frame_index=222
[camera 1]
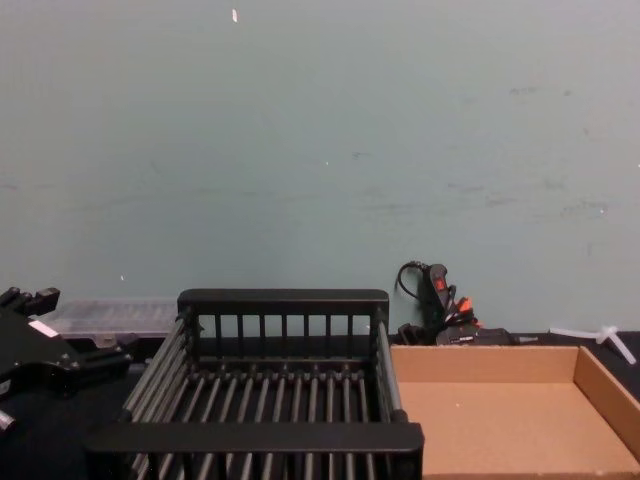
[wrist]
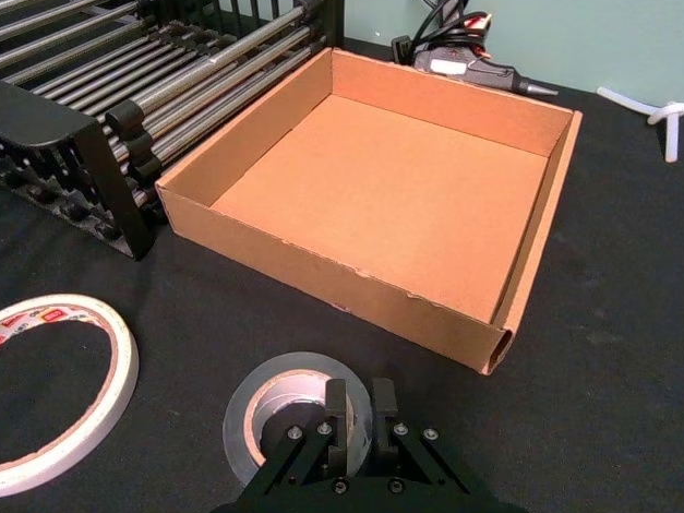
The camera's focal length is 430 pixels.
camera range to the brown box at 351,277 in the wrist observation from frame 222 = 20.5 cm.
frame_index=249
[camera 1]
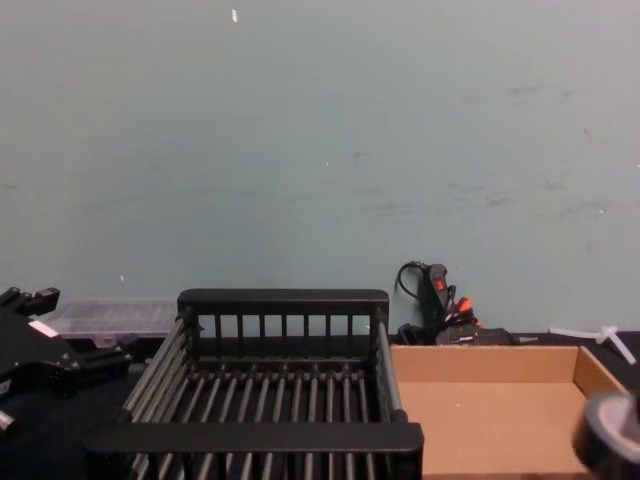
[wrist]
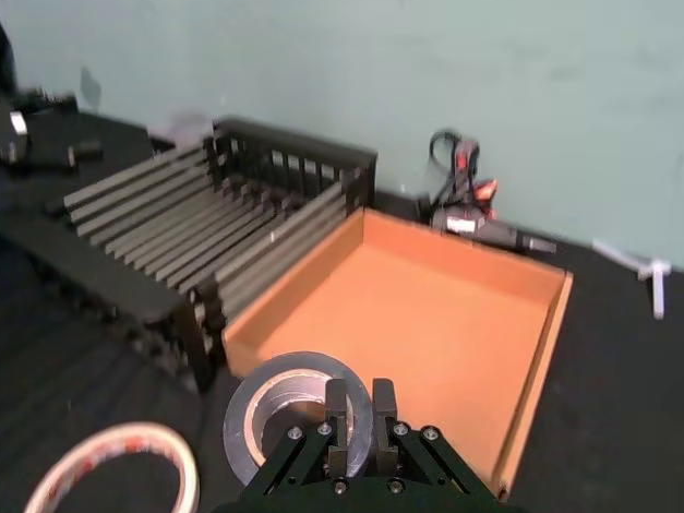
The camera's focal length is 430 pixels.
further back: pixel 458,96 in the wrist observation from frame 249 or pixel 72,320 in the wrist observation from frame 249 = Pixel 458,96 in the wrist observation from frame 249.
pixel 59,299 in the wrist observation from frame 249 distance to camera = 39.1 cm.
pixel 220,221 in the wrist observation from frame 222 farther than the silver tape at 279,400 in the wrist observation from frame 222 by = 4.1 cm.
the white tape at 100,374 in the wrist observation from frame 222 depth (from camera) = 20.5 cm.
